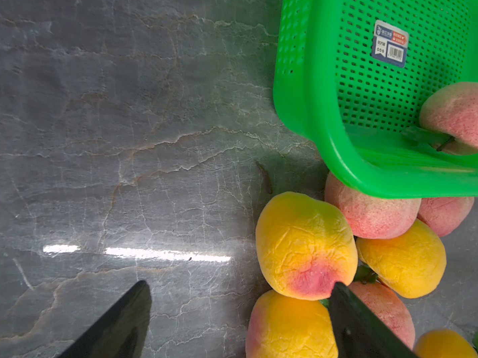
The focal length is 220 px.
Centering the claw on the basket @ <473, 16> means moving it thirty-two centimetres right and twelve centimetres up.
Centering the claw on the barcode label @ <395, 52> means moving it seventeen centimetres right and eight centimetres up.
